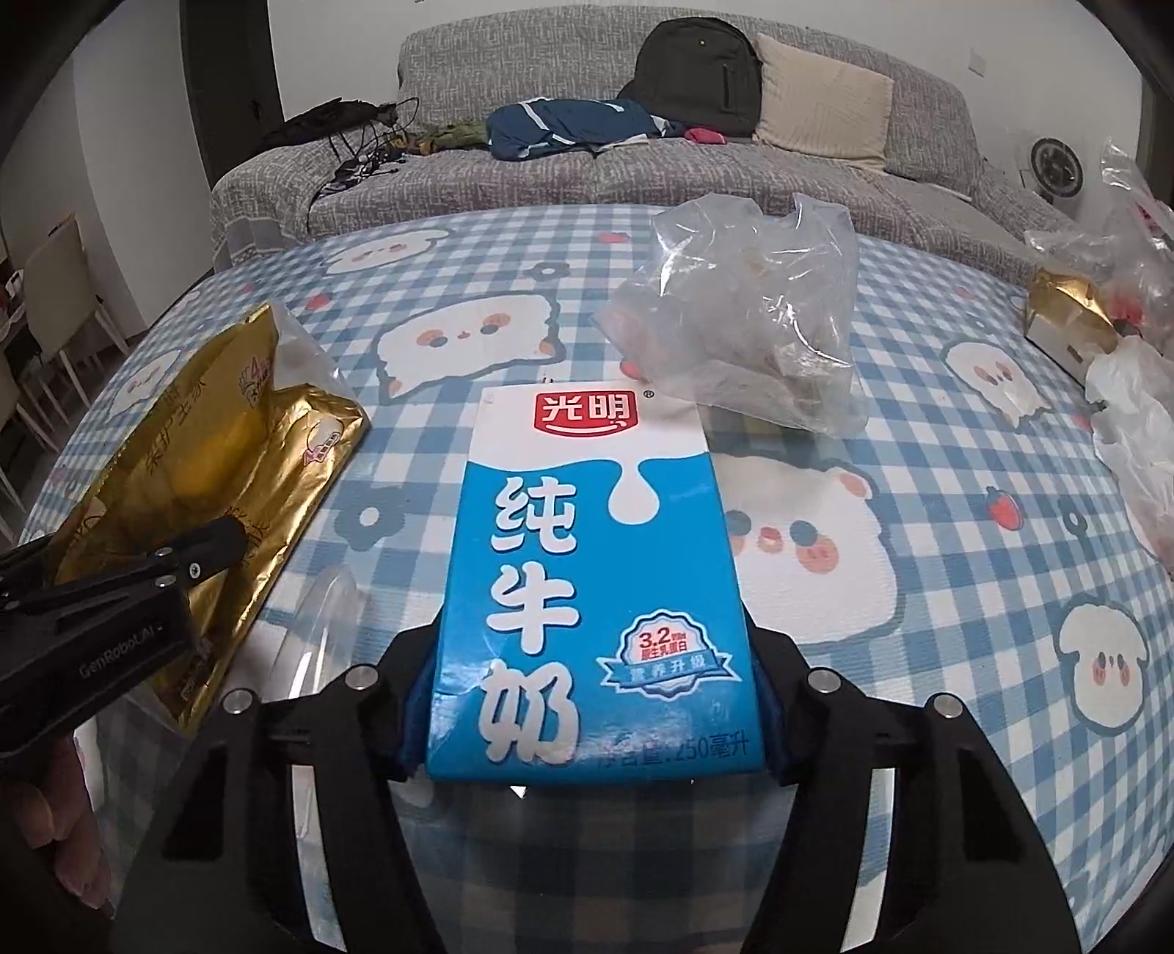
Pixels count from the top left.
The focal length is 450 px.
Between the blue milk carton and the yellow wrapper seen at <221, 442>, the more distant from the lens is the yellow wrapper.
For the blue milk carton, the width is 6 cm.
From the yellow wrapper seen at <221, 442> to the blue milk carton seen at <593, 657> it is 17 cm.
